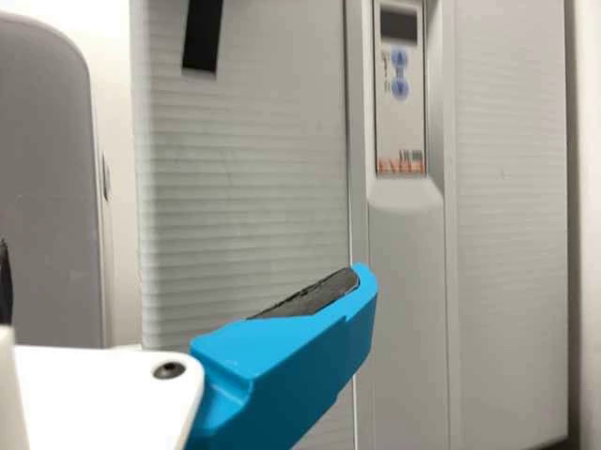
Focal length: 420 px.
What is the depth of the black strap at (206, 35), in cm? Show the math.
Physical size ~ 1.8 cm
Edges: (185, 34), (219, 37)
Size in the image = sqrt((219 - 185)**2 + (37 - 34)**2) = 34 px
Depth = focal length * physical size / size in the image = 420 * 1.8 / 34 = 22.2 cm
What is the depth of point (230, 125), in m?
0.233
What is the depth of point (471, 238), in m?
0.297
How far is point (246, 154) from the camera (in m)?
0.236
